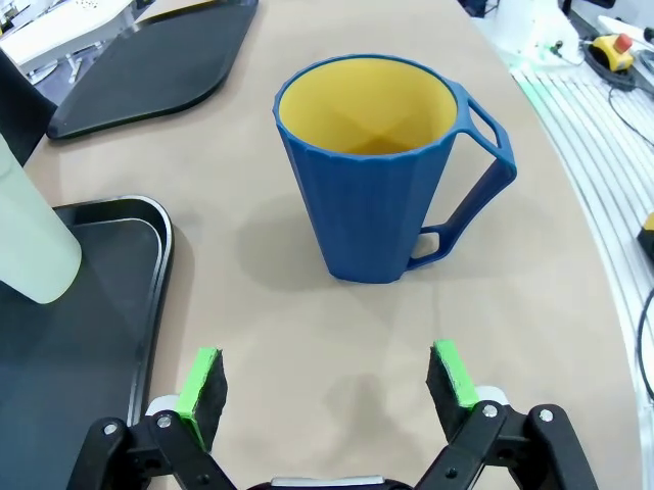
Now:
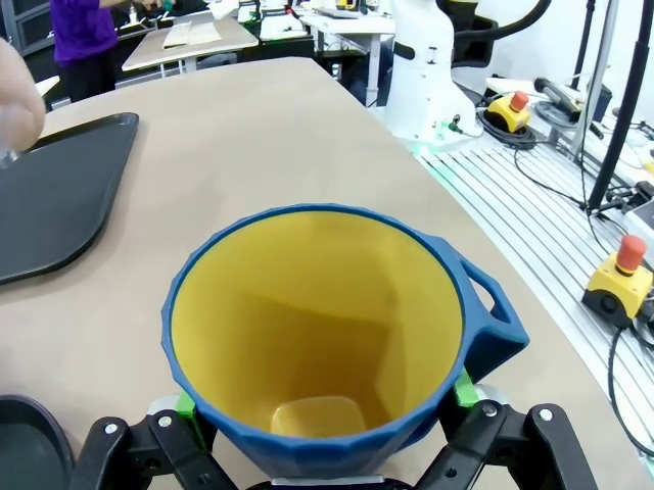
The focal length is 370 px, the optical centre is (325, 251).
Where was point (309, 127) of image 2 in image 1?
[412, 23]
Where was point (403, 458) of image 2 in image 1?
[426, 279]
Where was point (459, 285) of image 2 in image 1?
[459, 107]
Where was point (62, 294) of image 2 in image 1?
[181, 131]
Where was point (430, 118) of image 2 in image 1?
[533, 38]
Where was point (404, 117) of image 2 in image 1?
[508, 32]
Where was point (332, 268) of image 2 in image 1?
[390, 103]
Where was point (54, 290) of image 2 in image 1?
[174, 128]
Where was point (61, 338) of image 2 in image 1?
[177, 161]
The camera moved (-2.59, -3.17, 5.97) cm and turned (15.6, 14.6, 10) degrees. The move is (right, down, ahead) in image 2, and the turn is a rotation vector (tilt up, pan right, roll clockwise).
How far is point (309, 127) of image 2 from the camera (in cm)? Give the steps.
Match in image 1: (412, 23)
Lens distortion: too large to triangulate
Depth by eye ≈ 43.5 cm
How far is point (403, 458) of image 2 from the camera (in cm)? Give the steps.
Match in image 1: (426, 279)
Lens distortion: too large to triangulate
Depth by eye ≈ 16.4 cm
